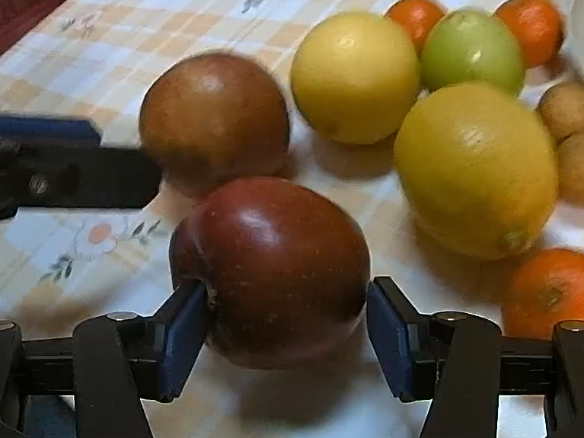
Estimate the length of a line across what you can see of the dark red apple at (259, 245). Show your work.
Actual size ≈ 5.0 cm
Edges: (223, 186), (326, 353)
Size in pixels = sqrt((326 - 223)^2 + (353 - 186)^2) = 196 px
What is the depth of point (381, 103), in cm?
22.4
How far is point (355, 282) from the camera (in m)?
0.137
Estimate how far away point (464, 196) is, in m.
0.168
